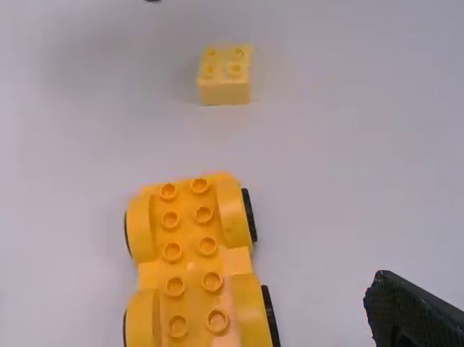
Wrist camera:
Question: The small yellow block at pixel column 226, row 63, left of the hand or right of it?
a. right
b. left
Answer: a. right

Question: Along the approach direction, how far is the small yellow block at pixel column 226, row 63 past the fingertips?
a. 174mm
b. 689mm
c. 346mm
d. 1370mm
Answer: a. 174mm

